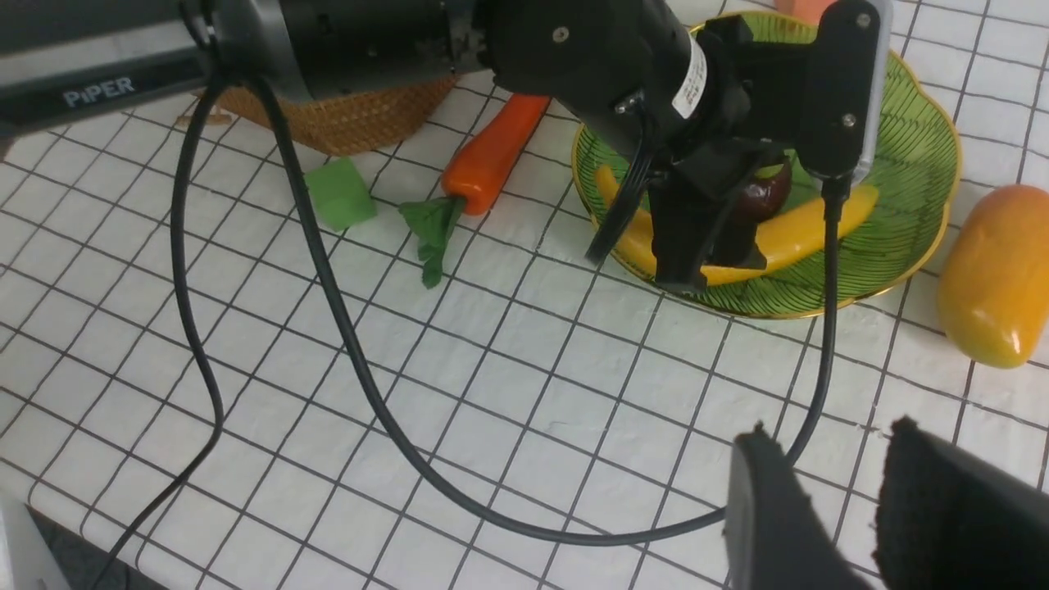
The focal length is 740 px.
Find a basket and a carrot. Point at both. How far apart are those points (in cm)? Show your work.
Basket: pixel (355, 124), depth ≈ 55.6 cm
Carrot: pixel (475, 174), depth ≈ 52.5 cm
Gap in the image plane ≈ 10.2 cm
Depth gap = 55.6 - 52.5 = 3.1 cm
Distance = √(gap in the image plane² + depth gap²) = √(10.2² + 3.1²) = 10.7 cm
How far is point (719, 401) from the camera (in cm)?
46.7
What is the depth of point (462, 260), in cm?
53.5
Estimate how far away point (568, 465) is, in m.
0.462
